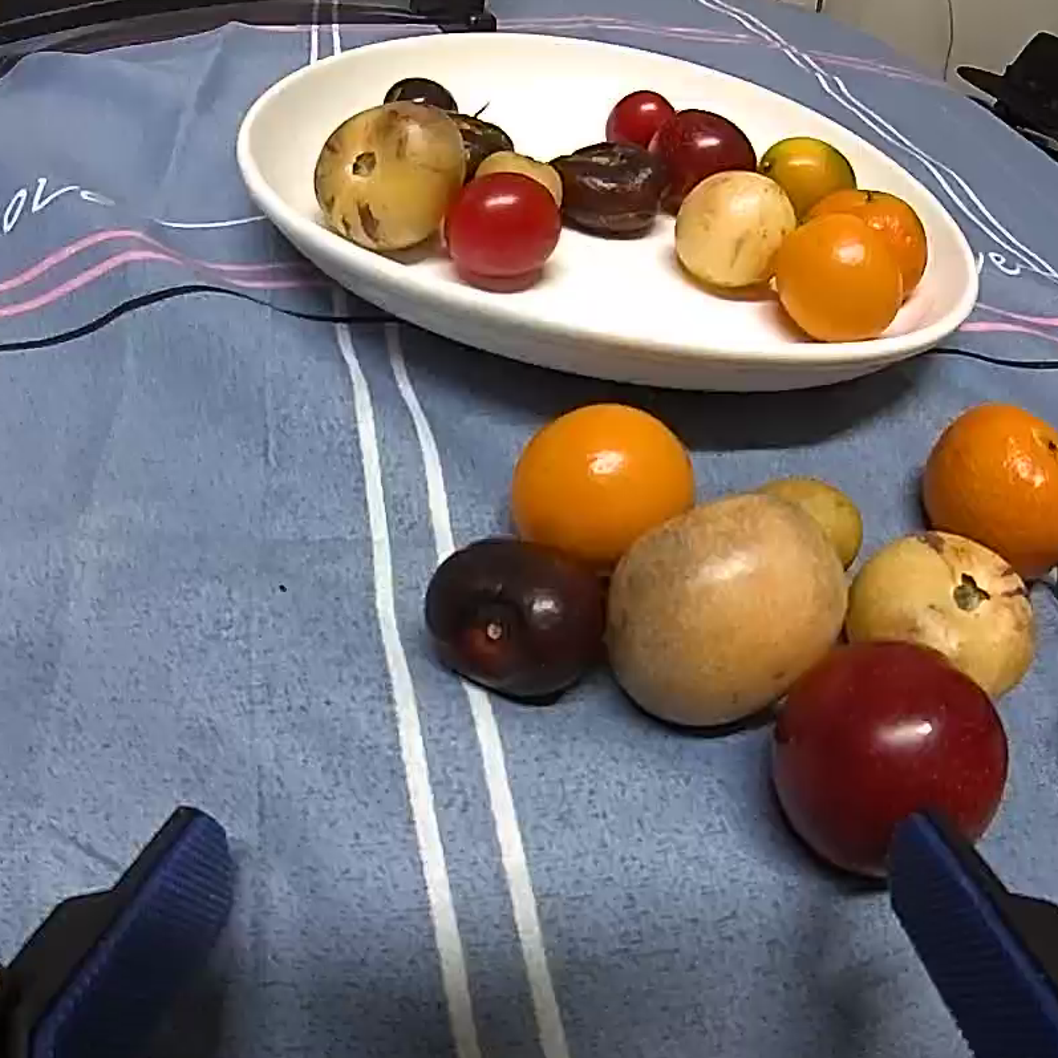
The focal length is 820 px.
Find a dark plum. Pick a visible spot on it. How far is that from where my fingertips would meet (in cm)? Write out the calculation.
Where the fingertips would meet: at (552, 791), depth ≈ 13.1 cm
Dark plum: at (517, 615), depth ≈ 13.7 cm
Forward = object depth - fingertip depth = 13.7 - 13.1 = 0.6 cm
Right of the fingertips ≈ -0.6 cm
Down from the fingertips ≈ -2.9 cm
Distance = √(forward² + right² + down²) = √(0.6² + (-0.6)² + (-2.9)²) = 3.0 cm
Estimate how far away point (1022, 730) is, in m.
0.160
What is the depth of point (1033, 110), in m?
0.949
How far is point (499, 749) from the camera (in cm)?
14.0
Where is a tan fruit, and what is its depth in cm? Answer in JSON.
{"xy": [720, 608], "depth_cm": 12.8}
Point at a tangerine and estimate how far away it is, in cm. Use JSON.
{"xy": [1005, 489], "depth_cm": 17.0}
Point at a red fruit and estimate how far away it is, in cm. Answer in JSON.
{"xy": [886, 754], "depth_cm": 11.2}
